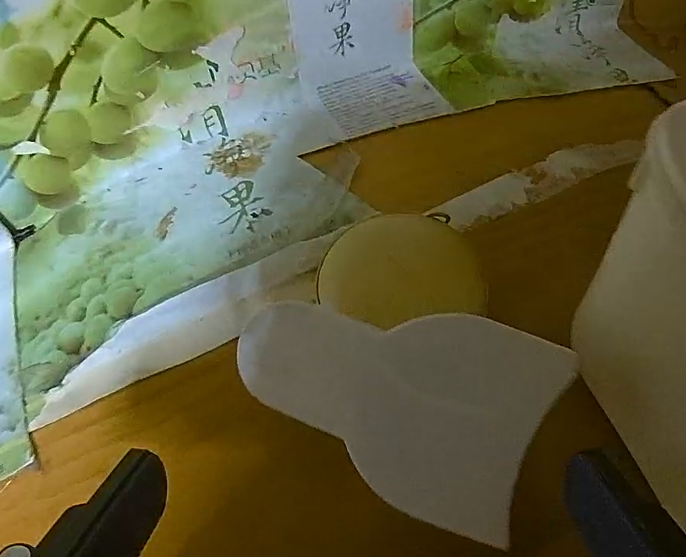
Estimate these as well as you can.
Give the depth of the spot at pixel <500, 219> relative to the camera. Give it in centimeters. Digits only. 17.4
What is the depth value of the spot at pixel <23, 394>, in centimeters? Digits only. 14.8
Measured from the camera, is the spot at pixel <316, 341> farther than the spot at pixel <236, 265>? no
Tell me the distance from the camera to the spot at pixel <409, 183>. Give it in centimeters. Digits only. 18.5
Determine the distance from the spot at pixel <23, 394> to the spot at pixel <316, 341>. Give it in centimeters. Digits only. 12.1
Tell me how far into the scene the spot at pixel <79, 178> sits, measured from the camera. Give it in centimeters. Digits only. 18.8
